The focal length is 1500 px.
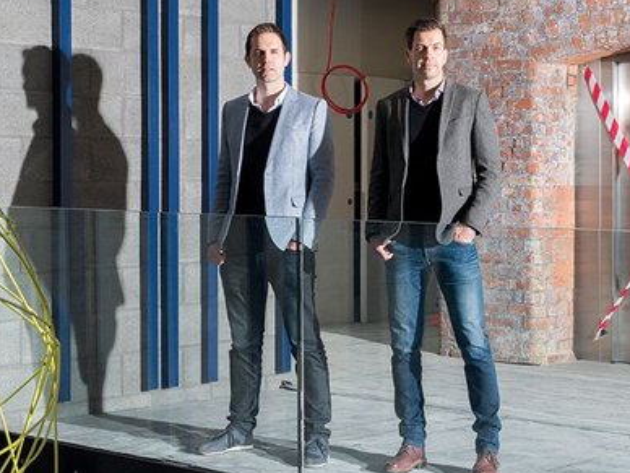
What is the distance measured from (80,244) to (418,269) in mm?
1577

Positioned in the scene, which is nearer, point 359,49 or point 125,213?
point 125,213

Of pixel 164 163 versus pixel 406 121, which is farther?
pixel 164 163

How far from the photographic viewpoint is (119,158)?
683 centimetres

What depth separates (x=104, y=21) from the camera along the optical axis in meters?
6.76

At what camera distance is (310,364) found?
5.08m

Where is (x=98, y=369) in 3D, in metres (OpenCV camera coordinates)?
(-0.85, 0.52, 5.82)

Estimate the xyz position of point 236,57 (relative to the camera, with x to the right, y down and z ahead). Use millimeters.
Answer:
(-388, -881, 7354)

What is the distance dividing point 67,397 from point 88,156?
1283 mm

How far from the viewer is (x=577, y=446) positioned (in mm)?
4494

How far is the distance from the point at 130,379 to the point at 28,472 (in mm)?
659

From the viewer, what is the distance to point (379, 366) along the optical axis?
16.0 ft

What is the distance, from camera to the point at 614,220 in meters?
9.50

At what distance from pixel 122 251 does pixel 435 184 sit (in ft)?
4.34

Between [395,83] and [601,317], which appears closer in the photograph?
[601,317]

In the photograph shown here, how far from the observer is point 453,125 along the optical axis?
5.07 metres

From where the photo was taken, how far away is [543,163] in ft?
30.6

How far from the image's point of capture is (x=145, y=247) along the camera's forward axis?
5.63m

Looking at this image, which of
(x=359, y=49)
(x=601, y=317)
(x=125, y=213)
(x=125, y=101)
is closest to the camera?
(x=601, y=317)

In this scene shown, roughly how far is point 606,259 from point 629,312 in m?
0.19

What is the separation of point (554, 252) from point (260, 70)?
1.58m

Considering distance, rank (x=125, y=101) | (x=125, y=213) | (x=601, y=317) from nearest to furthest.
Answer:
1. (x=601, y=317)
2. (x=125, y=213)
3. (x=125, y=101)

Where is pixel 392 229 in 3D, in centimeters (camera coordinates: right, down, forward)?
(25, -2, 482)
